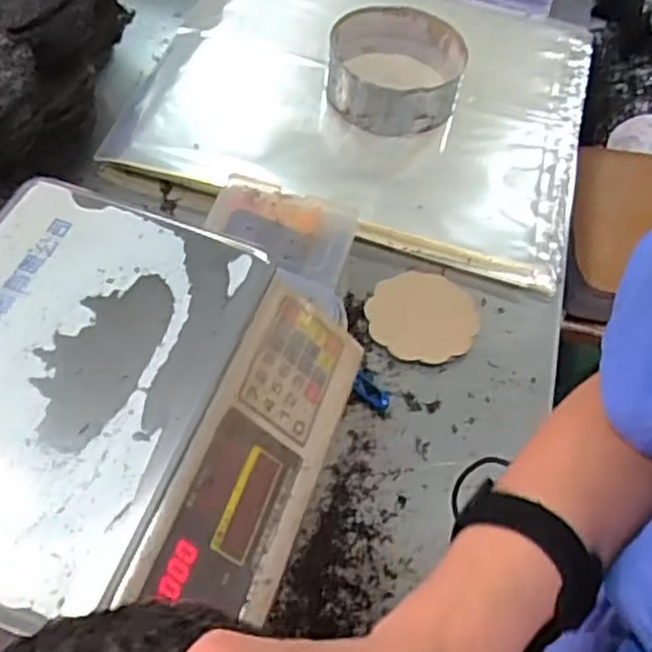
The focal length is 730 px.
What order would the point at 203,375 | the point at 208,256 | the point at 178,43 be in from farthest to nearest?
the point at 178,43
the point at 208,256
the point at 203,375

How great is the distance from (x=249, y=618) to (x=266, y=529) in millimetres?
63

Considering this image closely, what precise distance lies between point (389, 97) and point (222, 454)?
667mm

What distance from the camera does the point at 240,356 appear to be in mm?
579

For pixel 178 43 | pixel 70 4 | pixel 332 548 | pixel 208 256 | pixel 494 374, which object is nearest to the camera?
pixel 208 256

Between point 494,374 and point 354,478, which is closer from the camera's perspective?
point 354,478

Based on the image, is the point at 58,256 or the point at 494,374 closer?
the point at 58,256

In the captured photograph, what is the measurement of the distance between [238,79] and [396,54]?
27.2 centimetres

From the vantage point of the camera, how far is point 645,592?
0.974 ft

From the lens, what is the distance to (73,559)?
18.06 inches

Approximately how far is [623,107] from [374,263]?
3.531 ft

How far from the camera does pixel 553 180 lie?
107.4 cm

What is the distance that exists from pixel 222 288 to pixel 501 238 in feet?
1.760

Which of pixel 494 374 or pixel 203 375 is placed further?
pixel 494 374

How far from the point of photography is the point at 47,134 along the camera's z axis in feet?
3.123

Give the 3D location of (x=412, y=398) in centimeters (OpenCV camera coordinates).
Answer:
(10.2, 8.5, 87.0)

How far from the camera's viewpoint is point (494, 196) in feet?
3.383

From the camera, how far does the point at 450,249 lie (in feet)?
3.253

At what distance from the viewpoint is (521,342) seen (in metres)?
0.932

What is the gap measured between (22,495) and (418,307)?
0.581 meters

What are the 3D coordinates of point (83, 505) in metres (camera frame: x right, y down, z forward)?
(-0.157, 0.116, 0.480)

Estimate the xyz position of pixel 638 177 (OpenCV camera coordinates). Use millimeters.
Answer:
(592, -283, 1377)

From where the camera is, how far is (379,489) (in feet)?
2.647
